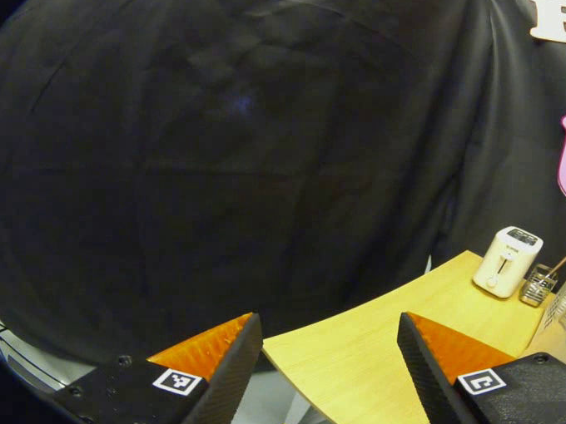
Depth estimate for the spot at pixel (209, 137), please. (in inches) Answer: Approx. 15.3 in
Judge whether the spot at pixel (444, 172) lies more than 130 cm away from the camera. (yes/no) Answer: No
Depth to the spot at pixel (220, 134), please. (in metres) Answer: Approx. 0.395 m
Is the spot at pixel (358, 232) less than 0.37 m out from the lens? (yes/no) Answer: No
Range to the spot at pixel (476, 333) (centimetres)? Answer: Approx. 34.9 cm
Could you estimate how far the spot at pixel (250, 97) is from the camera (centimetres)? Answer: Approx. 38.8 cm
